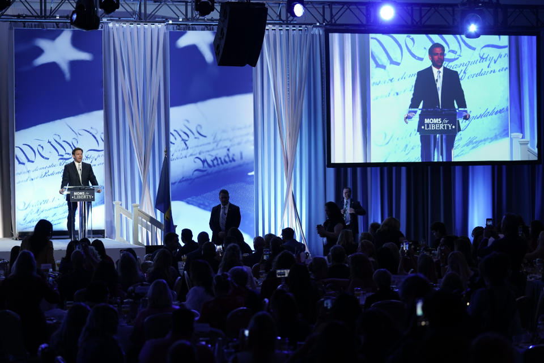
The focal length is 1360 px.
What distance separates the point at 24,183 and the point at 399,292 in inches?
586

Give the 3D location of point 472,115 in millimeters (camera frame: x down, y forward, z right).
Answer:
(-1101, 22940, 3369)

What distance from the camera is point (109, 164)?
2337cm

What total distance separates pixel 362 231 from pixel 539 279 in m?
13.0

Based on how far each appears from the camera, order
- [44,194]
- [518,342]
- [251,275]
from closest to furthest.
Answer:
[518,342]
[251,275]
[44,194]

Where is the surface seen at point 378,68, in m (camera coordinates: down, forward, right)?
(-1.89, 22.85, 1.78)

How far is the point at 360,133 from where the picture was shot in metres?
22.8

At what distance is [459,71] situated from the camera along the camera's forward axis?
903 inches

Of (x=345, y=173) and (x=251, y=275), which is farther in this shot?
(x=345, y=173)

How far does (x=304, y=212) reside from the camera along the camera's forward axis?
24.7 metres

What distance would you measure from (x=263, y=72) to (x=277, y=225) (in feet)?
8.93

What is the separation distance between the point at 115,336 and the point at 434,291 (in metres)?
2.48

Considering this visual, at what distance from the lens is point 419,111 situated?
22.8 meters

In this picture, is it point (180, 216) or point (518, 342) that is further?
point (180, 216)

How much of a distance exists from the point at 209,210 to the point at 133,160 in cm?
157

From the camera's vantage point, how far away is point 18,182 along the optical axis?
2246cm

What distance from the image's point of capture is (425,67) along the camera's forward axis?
22.9 meters

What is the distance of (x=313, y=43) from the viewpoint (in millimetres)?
24488

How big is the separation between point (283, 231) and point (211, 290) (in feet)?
21.5

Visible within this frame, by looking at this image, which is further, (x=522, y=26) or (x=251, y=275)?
(x=522, y=26)

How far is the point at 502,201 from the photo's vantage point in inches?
1005

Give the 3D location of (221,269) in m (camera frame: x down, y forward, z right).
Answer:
(0.73, 11.35, -0.42)

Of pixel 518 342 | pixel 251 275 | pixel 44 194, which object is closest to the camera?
pixel 518 342
